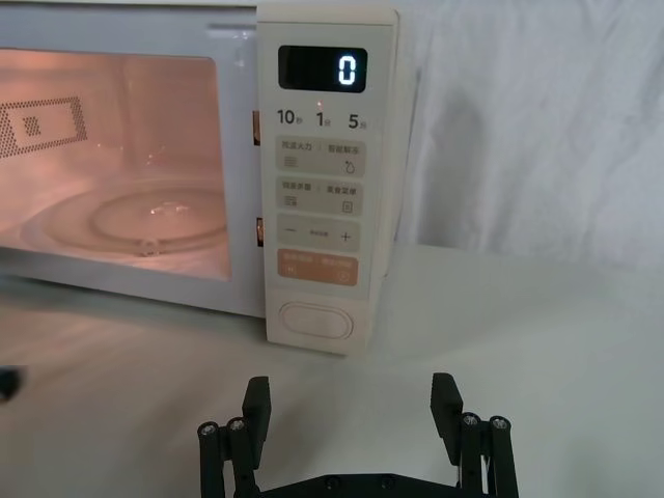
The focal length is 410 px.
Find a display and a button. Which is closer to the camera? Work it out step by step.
Display: at (307, 67), depth ≈ 23.8 cm
Button: at (305, 319), depth ≈ 31.6 cm
Depths: 23.8 < 31.6
Closer: display
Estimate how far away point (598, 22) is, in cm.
48.5
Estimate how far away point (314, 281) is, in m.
0.299
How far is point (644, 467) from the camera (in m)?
0.260
